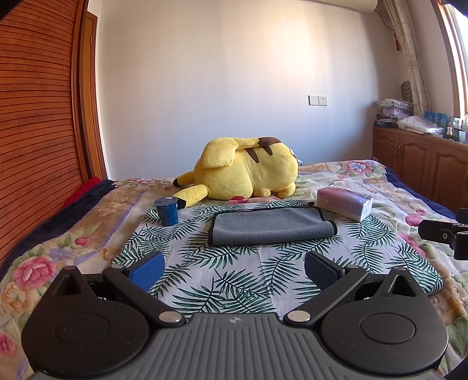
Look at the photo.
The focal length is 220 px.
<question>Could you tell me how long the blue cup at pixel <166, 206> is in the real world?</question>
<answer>7.8cm</answer>
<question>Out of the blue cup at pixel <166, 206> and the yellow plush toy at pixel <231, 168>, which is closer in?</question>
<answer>The blue cup</answer>
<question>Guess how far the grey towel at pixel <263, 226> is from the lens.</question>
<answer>51.6cm</answer>
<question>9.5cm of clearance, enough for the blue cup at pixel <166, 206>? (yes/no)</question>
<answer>Yes</answer>
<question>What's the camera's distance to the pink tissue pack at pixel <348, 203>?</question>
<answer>53.2cm</answer>
